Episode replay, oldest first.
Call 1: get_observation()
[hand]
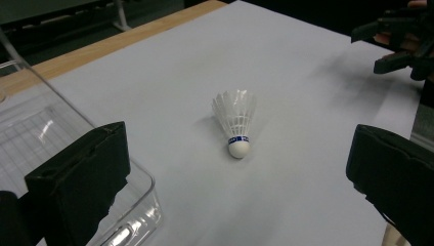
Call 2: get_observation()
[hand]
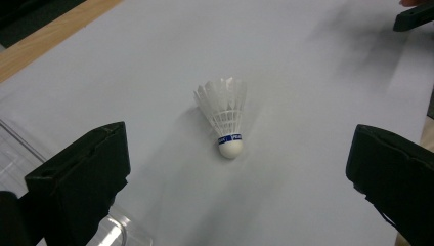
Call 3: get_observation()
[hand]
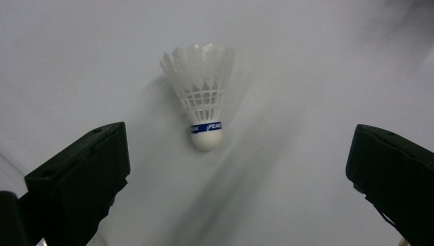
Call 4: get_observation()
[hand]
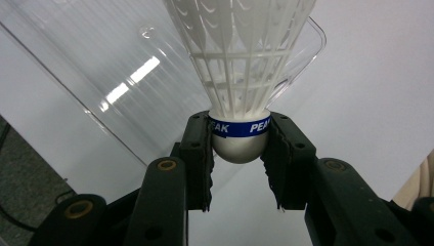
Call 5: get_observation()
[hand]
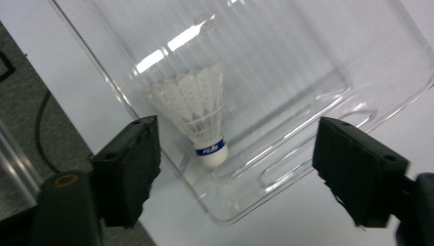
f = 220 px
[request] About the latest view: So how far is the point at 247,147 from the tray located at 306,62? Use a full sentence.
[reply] Measured in 3D, the distance from the point at 247,147 to the tray located at 306,62 is 9.4 cm.
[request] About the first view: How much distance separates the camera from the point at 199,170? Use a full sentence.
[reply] As far as I can tell, the point at 199,170 is 27.0 cm from the camera.
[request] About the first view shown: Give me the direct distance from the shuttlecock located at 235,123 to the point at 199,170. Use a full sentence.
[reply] The shuttlecock located at 235,123 and the point at 199,170 are 7.3 cm apart.
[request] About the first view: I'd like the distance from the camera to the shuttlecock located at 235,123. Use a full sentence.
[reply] The estimated depth of the shuttlecock located at 235,123 from the camera is 27.9 cm.
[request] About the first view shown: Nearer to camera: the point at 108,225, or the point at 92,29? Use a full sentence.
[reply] Between the point at 92,29 and the point at 108,225, the nearer to the camera turns out to be the point at 108,225.
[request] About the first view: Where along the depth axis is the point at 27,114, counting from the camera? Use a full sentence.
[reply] Looking through the camera, the point at 27,114 is about 31.0 cm away.
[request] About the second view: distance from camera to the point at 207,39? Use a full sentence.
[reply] The camera is separated from the point at 207,39 by 35.1 cm.
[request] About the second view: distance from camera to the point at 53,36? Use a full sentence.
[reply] The point at 53,36 has a depth from the camera of 37.8 cm.
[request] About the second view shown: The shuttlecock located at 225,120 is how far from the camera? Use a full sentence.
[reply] Measured from the camera, the shuttlecock located at 225,120 is 23.4 cm away.
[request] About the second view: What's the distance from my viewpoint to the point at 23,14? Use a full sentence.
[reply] Measured from the camera, the point at 23,14 is 125.6 cm away.
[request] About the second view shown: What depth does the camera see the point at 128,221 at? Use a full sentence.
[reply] The camera is separated from the point at 128,221 by 21.7 cm.
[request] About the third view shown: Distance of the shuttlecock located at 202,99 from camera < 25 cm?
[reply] Yep
